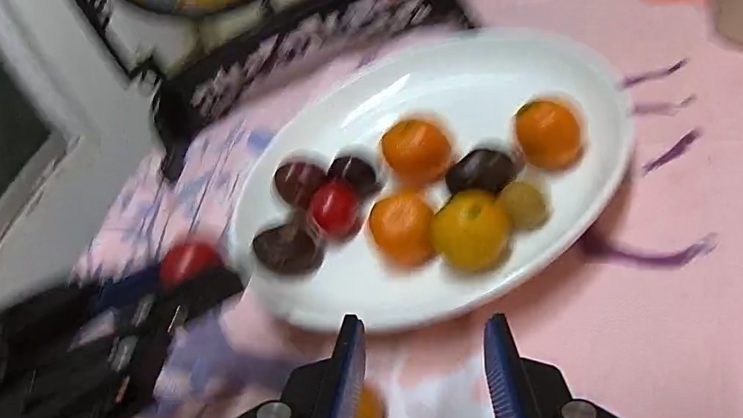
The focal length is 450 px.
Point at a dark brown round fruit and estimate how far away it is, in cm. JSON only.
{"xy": [489, 170], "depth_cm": 22.0}
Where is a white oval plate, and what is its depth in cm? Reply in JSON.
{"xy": [472, 78], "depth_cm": 33.8}
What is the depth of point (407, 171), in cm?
26.6
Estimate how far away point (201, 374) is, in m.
0.24
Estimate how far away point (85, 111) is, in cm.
103.1
